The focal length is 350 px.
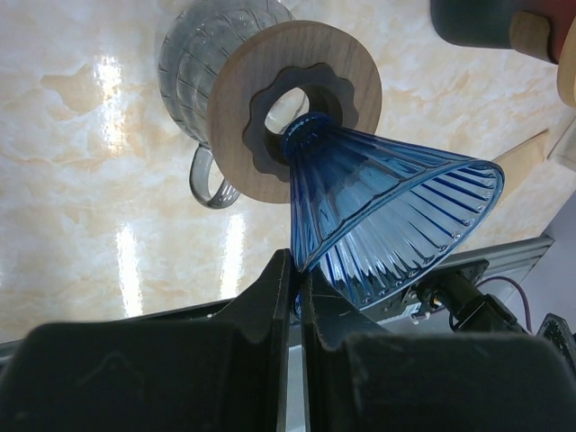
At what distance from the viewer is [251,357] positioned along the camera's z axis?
0.143 ft

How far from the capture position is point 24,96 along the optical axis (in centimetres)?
21.9

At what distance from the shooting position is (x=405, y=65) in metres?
0.323

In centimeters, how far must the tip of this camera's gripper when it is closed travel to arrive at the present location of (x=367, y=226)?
4.8

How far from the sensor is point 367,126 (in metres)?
0.207

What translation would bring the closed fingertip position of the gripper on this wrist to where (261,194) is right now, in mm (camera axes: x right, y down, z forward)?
(-19, -32, 56)

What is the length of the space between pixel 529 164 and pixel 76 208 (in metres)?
0.581

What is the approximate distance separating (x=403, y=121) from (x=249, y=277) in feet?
0.802

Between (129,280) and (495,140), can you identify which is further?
(495,140)

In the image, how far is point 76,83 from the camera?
226mm

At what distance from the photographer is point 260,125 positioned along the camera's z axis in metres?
0.177

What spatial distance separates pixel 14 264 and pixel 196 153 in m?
0.178

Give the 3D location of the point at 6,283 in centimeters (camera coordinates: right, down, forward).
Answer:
(-24.0, 5.7, 29.2)

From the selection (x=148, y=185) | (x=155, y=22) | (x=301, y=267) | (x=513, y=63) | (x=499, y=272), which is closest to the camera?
(x=301, y=267)

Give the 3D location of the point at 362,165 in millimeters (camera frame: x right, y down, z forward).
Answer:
(25, -18, 125)

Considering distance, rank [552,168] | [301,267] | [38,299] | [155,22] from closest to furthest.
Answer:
[301,267]
[155,22]
[38,299]
[552,168]

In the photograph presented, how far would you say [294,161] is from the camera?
16.8cm

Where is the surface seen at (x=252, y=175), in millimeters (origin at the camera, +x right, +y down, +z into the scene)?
(-22, -23, 193)

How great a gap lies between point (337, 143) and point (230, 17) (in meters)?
0.114

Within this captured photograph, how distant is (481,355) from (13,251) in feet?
1.127

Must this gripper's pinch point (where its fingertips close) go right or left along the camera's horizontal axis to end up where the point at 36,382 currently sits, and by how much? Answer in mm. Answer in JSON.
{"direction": "left", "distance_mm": 24}

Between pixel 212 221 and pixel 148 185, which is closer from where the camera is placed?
pixel 148 185

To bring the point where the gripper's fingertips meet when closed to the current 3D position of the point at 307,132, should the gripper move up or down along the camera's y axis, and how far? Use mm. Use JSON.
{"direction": "up", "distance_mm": 61}

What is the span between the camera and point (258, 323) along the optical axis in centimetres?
7.6

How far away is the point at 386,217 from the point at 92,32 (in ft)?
0.681

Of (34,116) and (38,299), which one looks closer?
(34,116)

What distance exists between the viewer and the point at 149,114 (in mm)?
257
